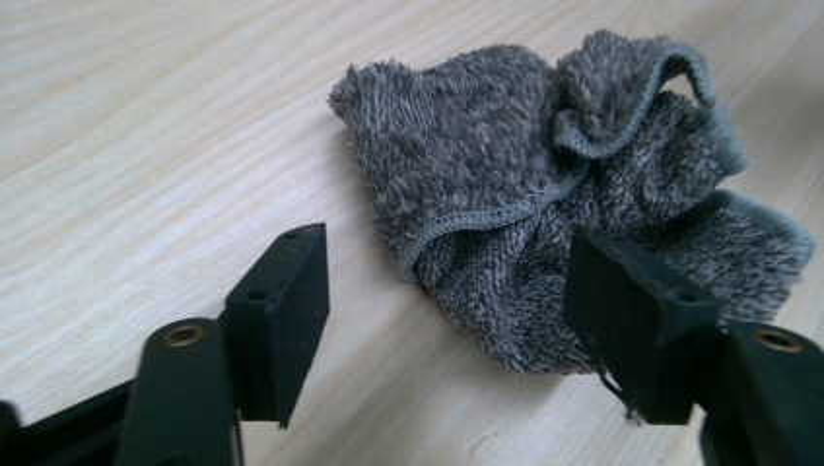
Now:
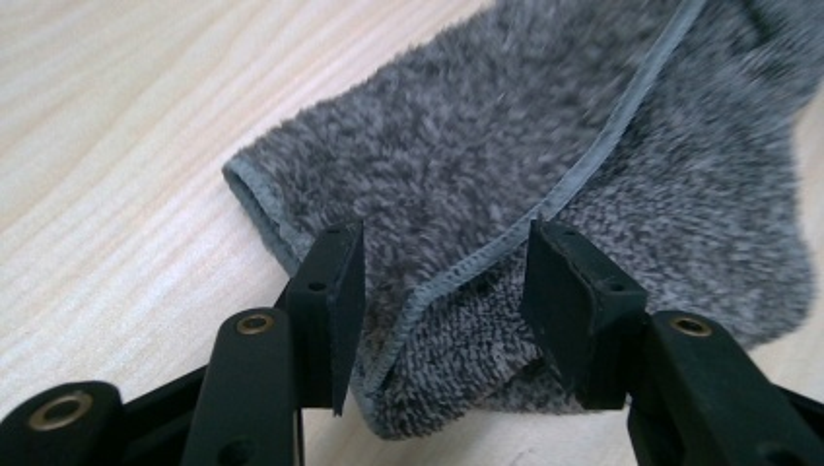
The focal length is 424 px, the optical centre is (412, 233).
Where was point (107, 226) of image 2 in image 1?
[119, 181]
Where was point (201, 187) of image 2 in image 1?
[213, 159]
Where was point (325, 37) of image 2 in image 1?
[344, 51]
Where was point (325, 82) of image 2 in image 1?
hidden
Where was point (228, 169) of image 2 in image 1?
moved
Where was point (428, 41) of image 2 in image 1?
[435, 66]
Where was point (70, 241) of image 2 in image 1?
[81, 190]
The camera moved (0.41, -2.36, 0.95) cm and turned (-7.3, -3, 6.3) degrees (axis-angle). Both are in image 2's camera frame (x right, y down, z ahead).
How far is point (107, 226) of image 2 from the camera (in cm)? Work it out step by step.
Same point in image 1: (119, 181)
Lens distortion: small
Without the rotation = (119, 181) rotated by (7.3, 3, -6.3) degrees = (139, 159)
Shift in y = 159 - 226 = -67 px
Pixels from centre = 159 - 233 = -74 px
Depth = (focal length · move down - pixels from centre · move ahead) / shift = (424 · (-2.36) - (-74) · 0.95) / (-67) = (-1000.64 - (-70.3)) / (-67) = -930.34 / (-67) = 13.9 cm
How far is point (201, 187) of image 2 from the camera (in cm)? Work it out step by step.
Same point in image 1: (213, 159)
Lens distortion: small
Without the rotation = (213, 159) rotated by (7.3, 3, -6.3) degrees = (225, 126)
Shift in y = 126 - 187 = -61 px
Pixels from centre = 126 - 233 = -107 px
Depth = (focal length · move down - pixels from centre · move ahead) / shift = (424 · (-2.36) - (-107) · 0.95) / (-61) = (-1000.64 - (-101.65)) / (-61) = -898.99 / (-61) = 14.7 cm
